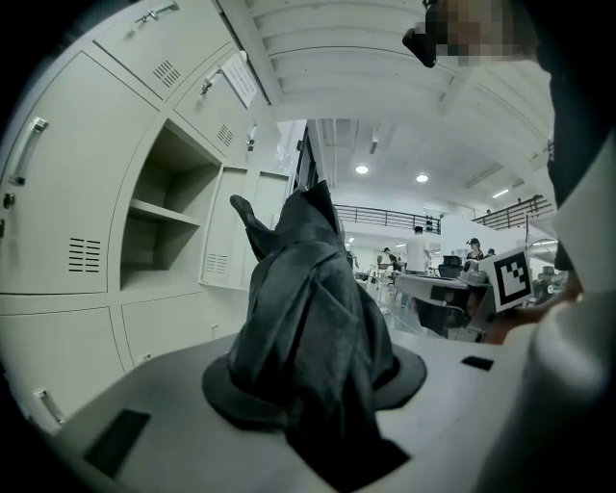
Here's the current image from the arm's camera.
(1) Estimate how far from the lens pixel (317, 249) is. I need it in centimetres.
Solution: 9.1
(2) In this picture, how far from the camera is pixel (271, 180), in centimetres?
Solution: 47.4
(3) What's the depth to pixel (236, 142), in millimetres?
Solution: 459
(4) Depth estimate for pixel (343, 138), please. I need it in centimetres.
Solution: 406.4
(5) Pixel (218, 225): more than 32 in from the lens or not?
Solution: no
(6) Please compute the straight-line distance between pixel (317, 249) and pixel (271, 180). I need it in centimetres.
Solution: 47.0
